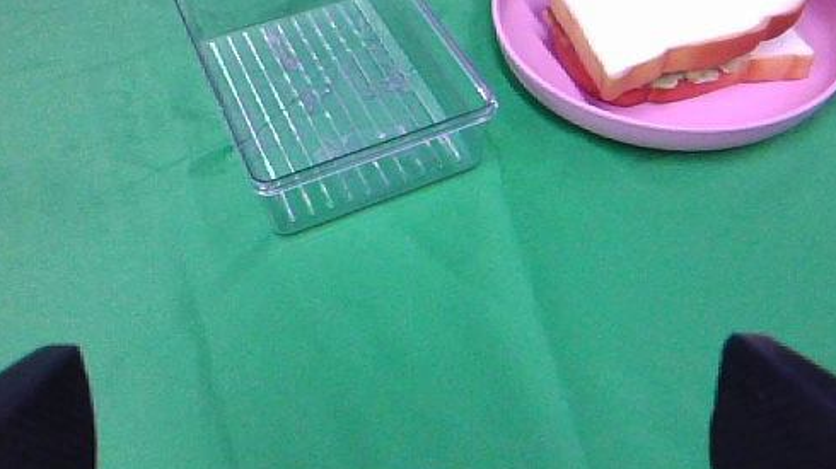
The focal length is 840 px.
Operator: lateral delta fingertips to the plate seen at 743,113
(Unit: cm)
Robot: right by 19.8 cm
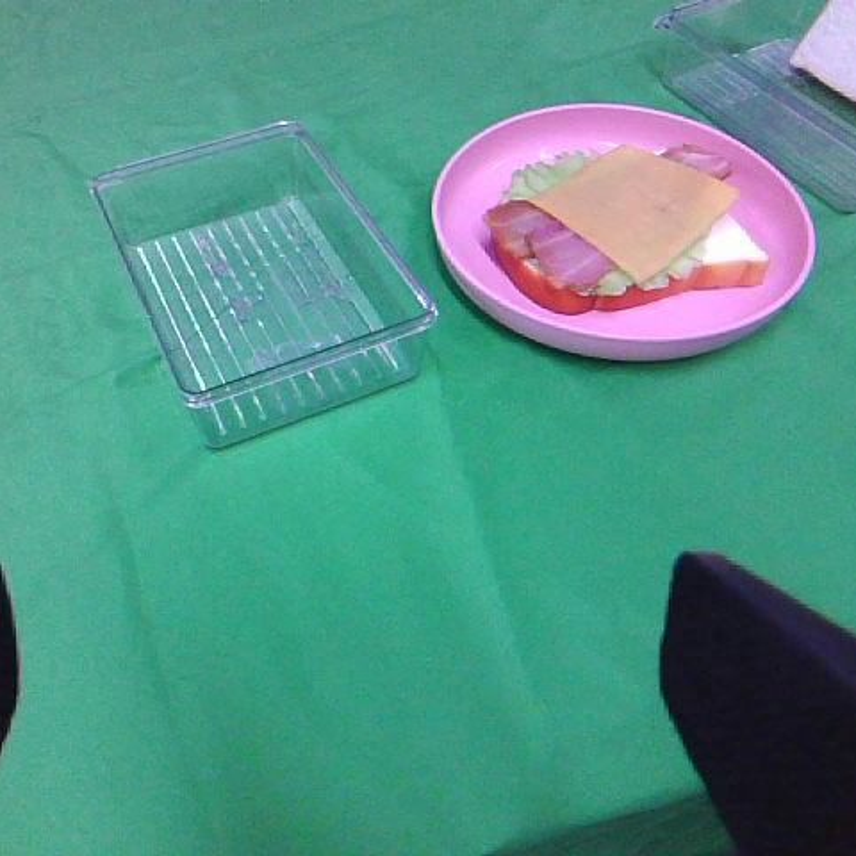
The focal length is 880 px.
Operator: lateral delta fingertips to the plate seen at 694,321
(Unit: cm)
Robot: right by 19.9 cm
